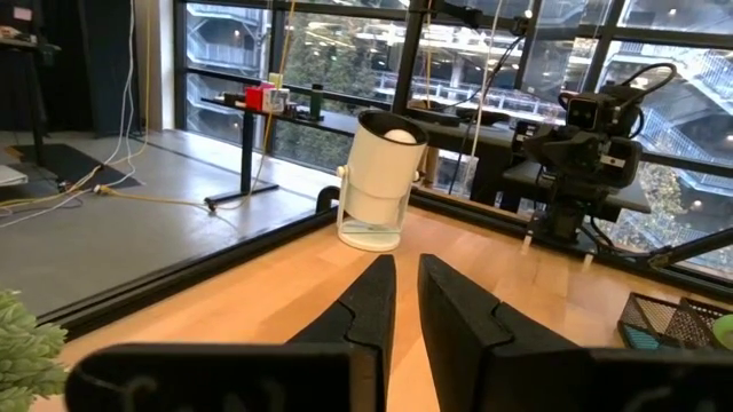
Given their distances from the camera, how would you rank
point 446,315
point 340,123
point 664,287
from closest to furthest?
point 446,315
point 664,287
point 340,123

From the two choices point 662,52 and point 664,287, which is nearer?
point 664,287

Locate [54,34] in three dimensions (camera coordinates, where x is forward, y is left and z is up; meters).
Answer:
(3.598, 3.091, 1.719)

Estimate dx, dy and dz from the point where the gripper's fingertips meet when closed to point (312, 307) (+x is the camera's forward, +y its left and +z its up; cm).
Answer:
(30.7, 7.5, -9.0)

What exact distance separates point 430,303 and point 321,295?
37.0 cm

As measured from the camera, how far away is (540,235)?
0.711 meters

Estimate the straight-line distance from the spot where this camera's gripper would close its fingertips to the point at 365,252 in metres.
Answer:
0.467

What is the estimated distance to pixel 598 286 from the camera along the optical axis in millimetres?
584

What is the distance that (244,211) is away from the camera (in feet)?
9.550

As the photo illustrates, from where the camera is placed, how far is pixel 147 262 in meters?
2.033

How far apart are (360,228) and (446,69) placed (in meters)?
2.857

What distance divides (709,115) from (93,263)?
394.6 cm

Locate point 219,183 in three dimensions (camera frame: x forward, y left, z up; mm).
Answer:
(3327, 1354, 238)

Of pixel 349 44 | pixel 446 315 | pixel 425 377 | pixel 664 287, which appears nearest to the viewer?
pixel 446 315

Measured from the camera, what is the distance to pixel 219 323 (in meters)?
0.368

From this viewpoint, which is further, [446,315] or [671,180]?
[671,180]

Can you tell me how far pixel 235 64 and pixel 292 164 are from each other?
4.297 ft

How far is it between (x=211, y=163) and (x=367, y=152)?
372.3 centimetres

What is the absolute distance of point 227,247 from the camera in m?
0.475

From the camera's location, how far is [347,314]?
7.0 centimetres

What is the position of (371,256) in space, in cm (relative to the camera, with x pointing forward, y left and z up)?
(56.0, -0.3, -7.0)

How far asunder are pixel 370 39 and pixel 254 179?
1698 mm

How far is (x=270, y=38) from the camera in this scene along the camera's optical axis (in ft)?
12.789

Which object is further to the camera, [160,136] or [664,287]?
[160,136]

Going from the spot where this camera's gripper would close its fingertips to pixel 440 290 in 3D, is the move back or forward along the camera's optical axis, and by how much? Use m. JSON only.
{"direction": "back", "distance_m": 0.029}

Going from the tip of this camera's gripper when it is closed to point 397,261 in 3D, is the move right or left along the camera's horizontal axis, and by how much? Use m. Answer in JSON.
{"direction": "right", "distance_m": 0.032}

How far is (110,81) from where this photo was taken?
389.2 cm
